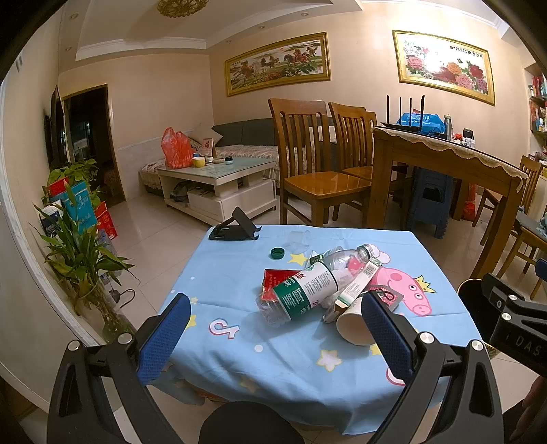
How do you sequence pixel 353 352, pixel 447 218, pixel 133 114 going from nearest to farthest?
pixel 353 352, pixel 447 218, pixel 133 114

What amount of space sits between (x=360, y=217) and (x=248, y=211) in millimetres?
910

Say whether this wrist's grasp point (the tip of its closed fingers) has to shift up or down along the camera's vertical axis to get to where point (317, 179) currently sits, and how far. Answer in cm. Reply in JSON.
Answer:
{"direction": "up", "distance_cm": 35.9}

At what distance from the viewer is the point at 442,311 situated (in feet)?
0.956

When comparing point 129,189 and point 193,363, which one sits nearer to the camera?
point 193,363

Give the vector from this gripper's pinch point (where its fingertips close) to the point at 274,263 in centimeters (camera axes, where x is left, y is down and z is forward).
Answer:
(0.1, 2.9, 34.5)

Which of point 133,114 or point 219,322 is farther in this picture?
point 133,114

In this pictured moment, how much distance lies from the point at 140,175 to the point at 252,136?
5.878 ft

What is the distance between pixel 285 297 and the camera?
0.984ft

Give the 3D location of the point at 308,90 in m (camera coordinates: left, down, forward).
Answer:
(-0.432, -1.866, 2.208)

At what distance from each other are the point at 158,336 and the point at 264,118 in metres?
3.230

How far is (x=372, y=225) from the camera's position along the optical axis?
1.025 meters

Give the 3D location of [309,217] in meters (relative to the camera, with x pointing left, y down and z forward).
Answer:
(-0.286, -0.149, 1.698)

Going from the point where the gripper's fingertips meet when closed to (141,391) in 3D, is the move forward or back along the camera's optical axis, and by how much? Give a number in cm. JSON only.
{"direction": "back", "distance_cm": 9.0}

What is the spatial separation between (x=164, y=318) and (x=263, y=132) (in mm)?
3012

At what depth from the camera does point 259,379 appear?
0.248 metres

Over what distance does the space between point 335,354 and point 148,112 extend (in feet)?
11.859

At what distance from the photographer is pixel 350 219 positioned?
1604 millimetres

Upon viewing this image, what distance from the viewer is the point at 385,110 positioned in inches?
70.58

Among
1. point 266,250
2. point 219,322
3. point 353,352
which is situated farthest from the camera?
point 266,250

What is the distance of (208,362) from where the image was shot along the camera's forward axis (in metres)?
0.275

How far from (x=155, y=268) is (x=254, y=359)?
119.5cm

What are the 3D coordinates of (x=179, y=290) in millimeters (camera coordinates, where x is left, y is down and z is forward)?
(205, 118, 406)

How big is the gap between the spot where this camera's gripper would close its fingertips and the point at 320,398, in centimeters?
20.7

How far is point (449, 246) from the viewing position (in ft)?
3.988

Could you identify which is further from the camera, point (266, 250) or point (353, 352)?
point (266, 250)

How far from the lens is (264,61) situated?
2.276 meters
